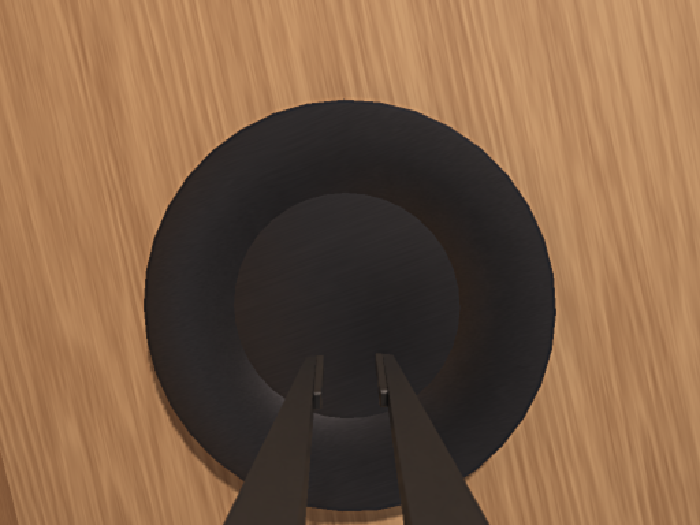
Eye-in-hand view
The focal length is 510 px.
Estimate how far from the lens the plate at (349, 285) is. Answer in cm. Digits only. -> 25.5
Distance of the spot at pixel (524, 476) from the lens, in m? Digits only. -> 0.257
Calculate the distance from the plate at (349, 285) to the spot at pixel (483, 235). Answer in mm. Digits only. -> 69
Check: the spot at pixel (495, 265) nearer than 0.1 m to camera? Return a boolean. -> False
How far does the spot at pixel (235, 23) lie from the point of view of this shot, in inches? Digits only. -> 10.1
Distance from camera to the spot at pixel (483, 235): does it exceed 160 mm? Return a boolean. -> True
